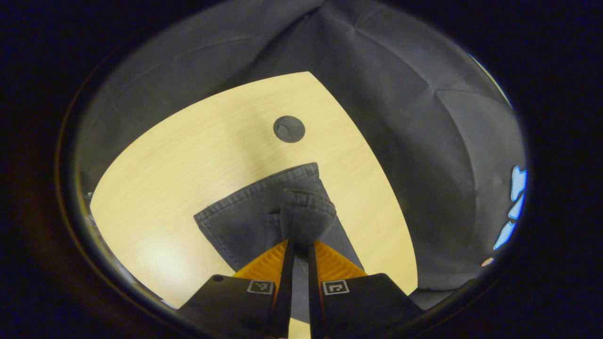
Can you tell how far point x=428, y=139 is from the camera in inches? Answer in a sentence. Point x=428, y=139 sits about 12 inches away.
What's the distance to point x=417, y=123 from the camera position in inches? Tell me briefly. 12 inches or so.
